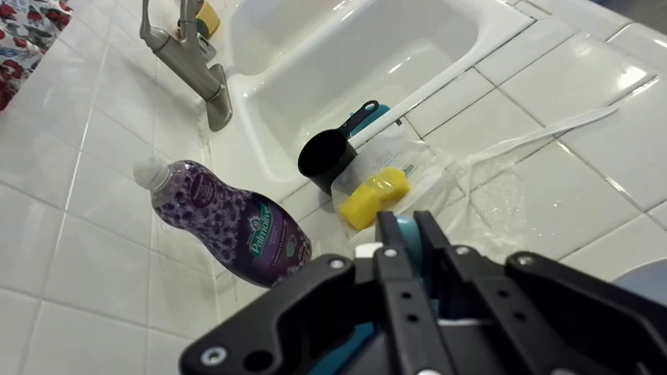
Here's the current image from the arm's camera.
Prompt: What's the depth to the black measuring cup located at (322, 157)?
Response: 528 mm

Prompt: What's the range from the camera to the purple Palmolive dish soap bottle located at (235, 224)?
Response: 403 mm

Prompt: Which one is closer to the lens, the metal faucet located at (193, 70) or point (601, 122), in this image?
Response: point (601, 122)

